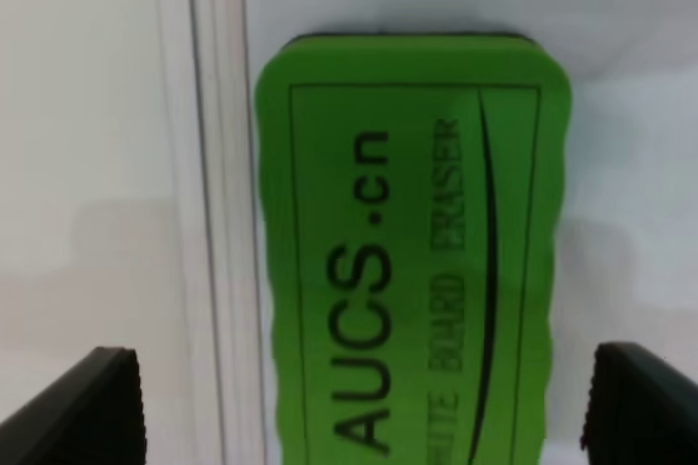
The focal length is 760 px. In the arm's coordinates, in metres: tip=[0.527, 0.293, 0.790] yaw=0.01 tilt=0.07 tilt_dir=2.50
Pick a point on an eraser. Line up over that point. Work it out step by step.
Eraser: at (414, 253)
Going straight down, the gripper lands at: (376, 262)
Error right in the picture ≈ 0.008 m
Error up in the picture ≈ 0.002 m
Picture right, in the arm's axes = (cos(yaw), sin(yaw)) = (cos(0.01), sin(0.01)) = (1.000, 0.010)
Picture up, in the arm's axes = (-sin(yaw), cos(yaw)) = (-0.010, 1.000)
Move = error right * picture right + error up * picture up = 0.008 * (1.000, 0.010) + 0.002 * (-0.010, 1.000) = (0.008, 0.002) m
Target = tip + move = (0.527, 0.293) + (0.008, 0.002) = (0.535, 0.295) m
Length of the move = sqrt(0.008^2 + 0.002^2) = 0.008 m
Already lined up (within 0.02 m)? 0.008 < 0.02, so yes
